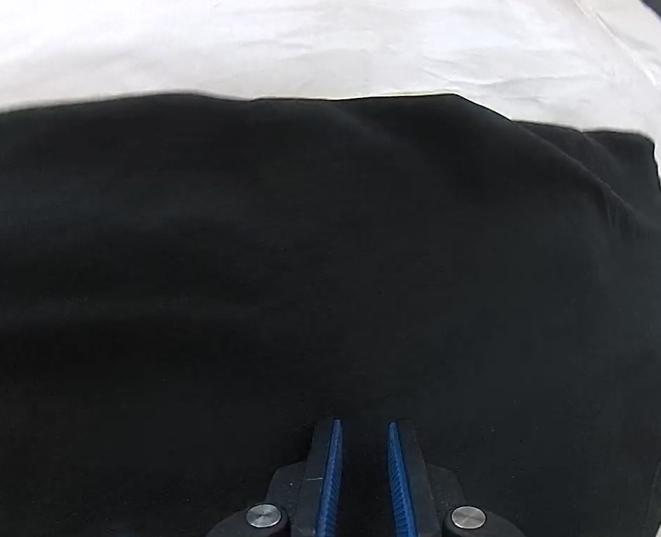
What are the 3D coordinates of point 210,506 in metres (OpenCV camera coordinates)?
(-0.034, 0.063, 0.104)

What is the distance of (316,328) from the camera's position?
14.1 cm

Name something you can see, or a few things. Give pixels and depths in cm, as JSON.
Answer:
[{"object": "white bed", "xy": [159, 7], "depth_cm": 18.6}]

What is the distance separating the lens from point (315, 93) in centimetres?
18.3

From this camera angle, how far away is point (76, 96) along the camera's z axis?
0.461 feet

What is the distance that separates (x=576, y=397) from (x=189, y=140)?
0.19m

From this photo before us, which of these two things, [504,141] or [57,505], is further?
[504,141]

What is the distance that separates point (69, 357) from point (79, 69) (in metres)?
0.12

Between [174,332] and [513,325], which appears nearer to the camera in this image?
[174,332]

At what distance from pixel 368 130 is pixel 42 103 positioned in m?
0.14

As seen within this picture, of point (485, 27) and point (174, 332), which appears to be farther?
point (485, 27)

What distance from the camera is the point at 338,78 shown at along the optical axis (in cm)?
19.6

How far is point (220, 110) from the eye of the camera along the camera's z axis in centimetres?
15.9

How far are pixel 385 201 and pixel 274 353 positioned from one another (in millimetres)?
77

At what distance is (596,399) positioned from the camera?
0.550 feet

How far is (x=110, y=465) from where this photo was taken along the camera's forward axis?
101mm

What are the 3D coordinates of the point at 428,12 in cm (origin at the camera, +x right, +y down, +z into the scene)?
(6.9, -19.9, 29.2)

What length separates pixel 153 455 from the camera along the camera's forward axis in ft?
0.35
